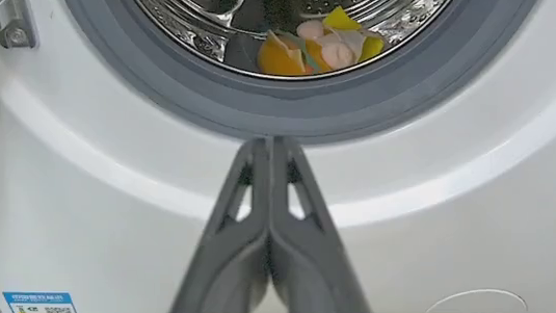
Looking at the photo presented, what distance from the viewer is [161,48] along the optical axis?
17.40 inches

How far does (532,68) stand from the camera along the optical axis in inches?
15.59

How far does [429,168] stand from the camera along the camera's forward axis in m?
0.450

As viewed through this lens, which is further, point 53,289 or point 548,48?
point 53,289

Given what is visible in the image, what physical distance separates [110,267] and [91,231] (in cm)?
4.9

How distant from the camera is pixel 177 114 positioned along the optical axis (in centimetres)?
42.8

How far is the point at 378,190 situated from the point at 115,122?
0.781ft

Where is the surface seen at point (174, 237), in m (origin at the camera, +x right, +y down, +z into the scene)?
(-0.098, 0.076, 0.480)

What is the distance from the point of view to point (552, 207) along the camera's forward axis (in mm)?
455

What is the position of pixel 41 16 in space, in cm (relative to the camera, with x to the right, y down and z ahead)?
(-17.7, -10.5, 38.1)

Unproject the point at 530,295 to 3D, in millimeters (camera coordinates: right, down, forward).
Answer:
(268, 148, 534)

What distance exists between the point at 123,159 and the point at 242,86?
0.124 metres

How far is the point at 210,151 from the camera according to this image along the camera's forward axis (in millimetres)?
447

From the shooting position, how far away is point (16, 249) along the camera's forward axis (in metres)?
0.497

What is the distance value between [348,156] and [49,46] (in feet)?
0.845

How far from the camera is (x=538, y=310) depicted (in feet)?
1.807

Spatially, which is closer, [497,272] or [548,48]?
[548,48]

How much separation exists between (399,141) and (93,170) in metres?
0.265

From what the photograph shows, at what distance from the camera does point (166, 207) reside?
461mm

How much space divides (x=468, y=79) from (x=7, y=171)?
393mm
